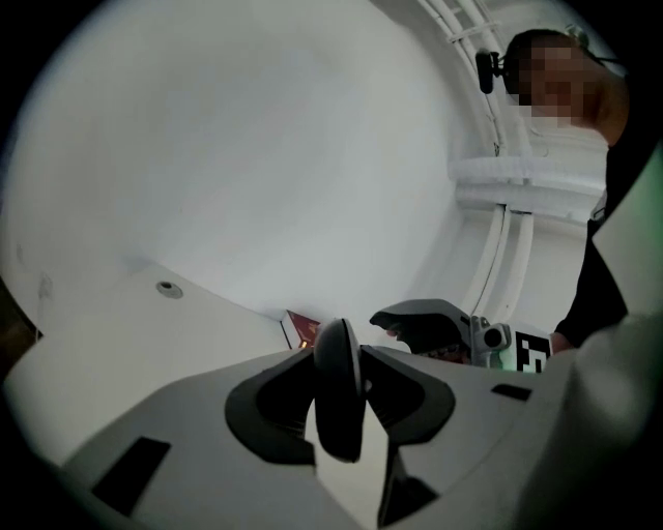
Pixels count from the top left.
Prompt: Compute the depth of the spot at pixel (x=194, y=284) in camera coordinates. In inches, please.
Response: Roughly 14.0 inches

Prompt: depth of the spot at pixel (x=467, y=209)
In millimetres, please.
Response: Roughly 962 millimetres

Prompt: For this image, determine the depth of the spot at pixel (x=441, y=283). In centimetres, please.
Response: Roughly 99.2 centimetres

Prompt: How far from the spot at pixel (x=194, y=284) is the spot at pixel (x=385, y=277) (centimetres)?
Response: Roughly 73.2 centimetres

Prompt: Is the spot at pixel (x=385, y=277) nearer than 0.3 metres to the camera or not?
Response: No

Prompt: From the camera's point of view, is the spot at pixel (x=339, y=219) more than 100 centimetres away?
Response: No

